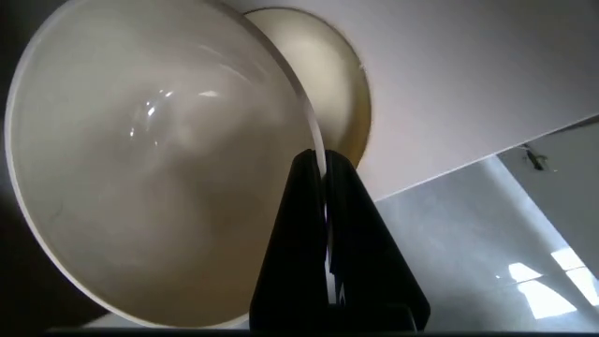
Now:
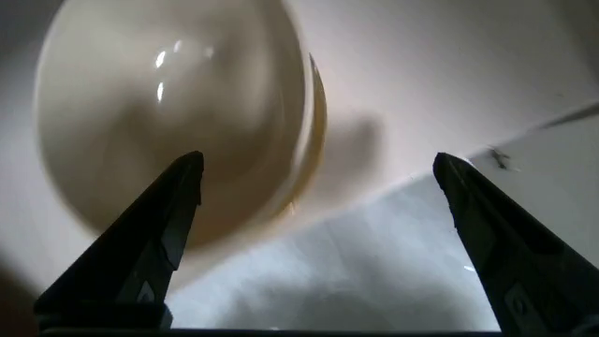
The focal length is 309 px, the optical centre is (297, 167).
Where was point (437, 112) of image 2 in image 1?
[483, 111]
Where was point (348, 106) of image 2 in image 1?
[393, 105]
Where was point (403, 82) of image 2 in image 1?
[448, 82]
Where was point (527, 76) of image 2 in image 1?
[579, 73]
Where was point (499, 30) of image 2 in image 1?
[548, 28]
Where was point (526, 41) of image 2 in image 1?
[578, 38]
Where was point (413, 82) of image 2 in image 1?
[458, 82]
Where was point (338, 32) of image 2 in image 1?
[383, 35]
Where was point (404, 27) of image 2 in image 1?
[449, 28]
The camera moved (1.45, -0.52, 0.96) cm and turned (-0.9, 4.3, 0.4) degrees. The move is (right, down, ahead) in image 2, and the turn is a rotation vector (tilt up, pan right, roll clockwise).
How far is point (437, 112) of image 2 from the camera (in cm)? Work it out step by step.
Same point in image 1: (483, 111)
Lens distortion: small
With the camera's turn undone = (483, 111) rotated by (0.9, -4.3, -0.4) degrees = (453, 107)
Disparity in x = 453 - 437 = 16 px
Pixels from centre = 453 - 297 = 156 px
Depth = (focal length · move right - pixels from centre · move ahead) / disparity = (309 · 1.45 - 156 · 0.96) / 16 = (448.05 - 149.76) / 16 = 298.29 / 16 = 18.6 cm
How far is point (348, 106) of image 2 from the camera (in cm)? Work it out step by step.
Same point in image 1: (393, 105)
Lens distortion: small
With the camera's turn undone = (393, 105) rotated by (0.9, -4.3, -0.4) degrees = (368, 101)
Disparity in x = 368 - 348 = 20 px
Pixels from centre = 368 - 297 = 71 px
Depth = (focal length · move right - pixels from centre · move ahead) / disparity = (309 · 1.45 - 71 · 0.96) / 20 = (448.05 - 68.16) / 20 = 379.89 / 20 = 19.0 cm
